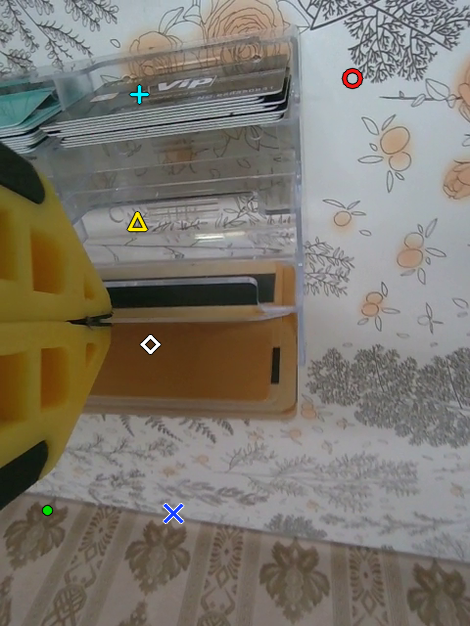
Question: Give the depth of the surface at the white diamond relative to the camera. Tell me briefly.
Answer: 0.133 m.

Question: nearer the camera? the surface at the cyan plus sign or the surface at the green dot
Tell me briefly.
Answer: The surface at the cyan plus sign.

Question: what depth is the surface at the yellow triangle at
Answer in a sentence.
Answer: I'd estimate 0.218 m.

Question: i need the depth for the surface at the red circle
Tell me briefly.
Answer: 0.165 m from the camera.

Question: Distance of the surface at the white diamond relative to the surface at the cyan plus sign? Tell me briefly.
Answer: Somewhere around 0.101 m.

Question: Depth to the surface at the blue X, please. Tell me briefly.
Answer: Roughly 0.388 m.

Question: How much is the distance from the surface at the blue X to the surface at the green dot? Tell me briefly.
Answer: 0.164 m or so.

